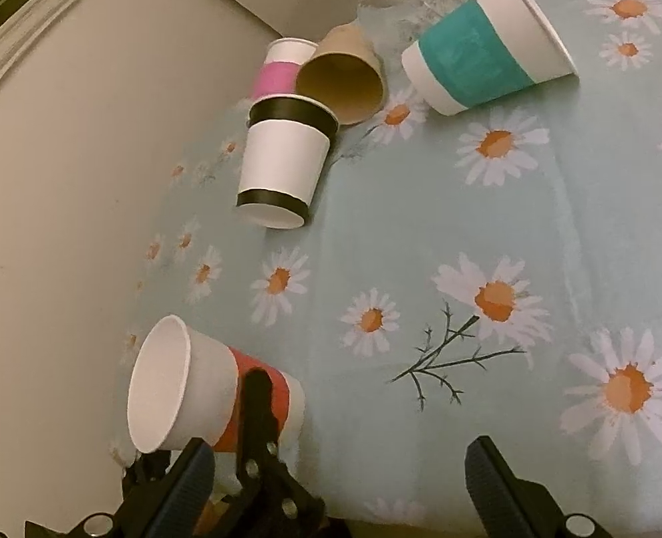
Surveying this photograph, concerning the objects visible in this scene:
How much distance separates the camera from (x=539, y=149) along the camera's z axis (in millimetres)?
196

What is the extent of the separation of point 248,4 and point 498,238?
5.188ft

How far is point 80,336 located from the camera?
705 mm

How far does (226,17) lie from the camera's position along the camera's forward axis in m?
1.297

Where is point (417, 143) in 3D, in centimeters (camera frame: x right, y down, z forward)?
(5.7, -8.6, 26.4)

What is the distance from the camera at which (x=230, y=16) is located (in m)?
1.318

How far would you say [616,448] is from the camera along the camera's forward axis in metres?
0.115

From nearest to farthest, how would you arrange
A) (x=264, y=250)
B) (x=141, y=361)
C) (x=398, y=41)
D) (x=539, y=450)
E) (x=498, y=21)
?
(x=539, y=450) → (x=498, y=21) → (x=141, y=361) → (x=398, y=41) → (x=264, y=250)

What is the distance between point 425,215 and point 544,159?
0.077m

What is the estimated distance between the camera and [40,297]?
2.167 feet

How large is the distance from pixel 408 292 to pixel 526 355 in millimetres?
77

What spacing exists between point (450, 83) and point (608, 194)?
0.106 meters

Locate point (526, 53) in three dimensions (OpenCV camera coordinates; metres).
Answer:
(0.099, -0.117, 0.176)

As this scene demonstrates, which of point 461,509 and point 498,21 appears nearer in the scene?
point 461,509

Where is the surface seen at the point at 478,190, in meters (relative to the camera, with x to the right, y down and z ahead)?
(0.080, -0.045, 0.214)

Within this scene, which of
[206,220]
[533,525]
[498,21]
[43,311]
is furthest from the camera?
[43,311]

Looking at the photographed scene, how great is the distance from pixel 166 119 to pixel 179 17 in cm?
47.1

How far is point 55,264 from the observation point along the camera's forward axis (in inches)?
27.62

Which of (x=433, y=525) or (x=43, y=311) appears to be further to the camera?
(x=43, y=311)

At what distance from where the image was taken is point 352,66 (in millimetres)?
284

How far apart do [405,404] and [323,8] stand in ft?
2.352

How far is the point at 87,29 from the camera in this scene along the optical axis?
85.9 cm

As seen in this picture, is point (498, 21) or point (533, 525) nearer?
point (533, 525)
